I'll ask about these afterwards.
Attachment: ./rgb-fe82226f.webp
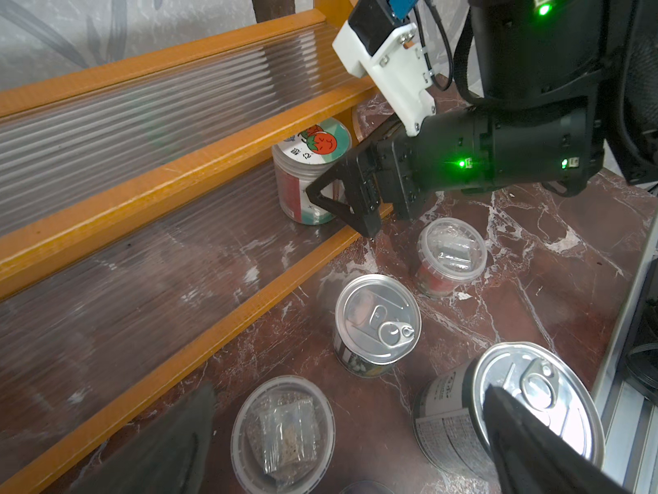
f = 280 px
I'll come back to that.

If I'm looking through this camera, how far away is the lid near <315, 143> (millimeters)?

The camera is 284mm from the lid near <315, 143>.

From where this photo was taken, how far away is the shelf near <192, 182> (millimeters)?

Looks like 181mm.

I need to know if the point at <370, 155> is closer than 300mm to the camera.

yes

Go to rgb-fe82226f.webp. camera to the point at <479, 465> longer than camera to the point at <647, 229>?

no

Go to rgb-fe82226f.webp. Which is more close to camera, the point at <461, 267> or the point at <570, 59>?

The point at <570, 59>, by the look of it.

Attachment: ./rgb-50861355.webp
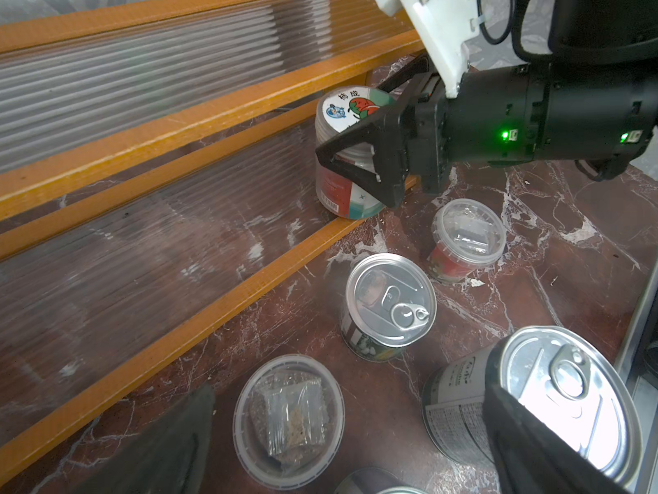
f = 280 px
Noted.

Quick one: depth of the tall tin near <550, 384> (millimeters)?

Its depth is about 147mm.

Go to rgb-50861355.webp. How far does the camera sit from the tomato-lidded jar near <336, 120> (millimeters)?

I'd say 227mm.

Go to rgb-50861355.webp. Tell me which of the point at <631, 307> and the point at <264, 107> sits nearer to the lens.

The point at <264, 107>, I think.

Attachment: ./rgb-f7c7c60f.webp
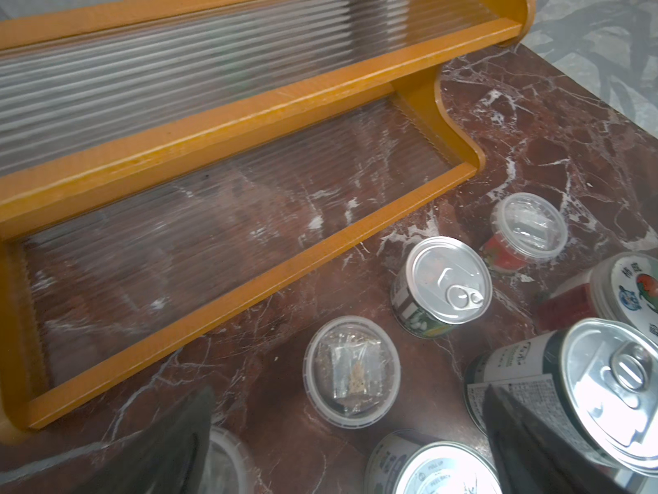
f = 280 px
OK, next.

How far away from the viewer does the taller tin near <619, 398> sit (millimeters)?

I'd estimate 146mm.

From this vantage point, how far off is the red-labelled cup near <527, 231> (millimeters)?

I'd say 261mm.

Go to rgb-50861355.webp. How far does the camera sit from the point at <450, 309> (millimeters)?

288mm from the camera.

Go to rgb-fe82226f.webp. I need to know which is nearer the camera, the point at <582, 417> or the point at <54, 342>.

The point at <582, 417> is closer.

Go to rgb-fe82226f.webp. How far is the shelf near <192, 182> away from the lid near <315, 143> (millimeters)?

Roughly 141mm.

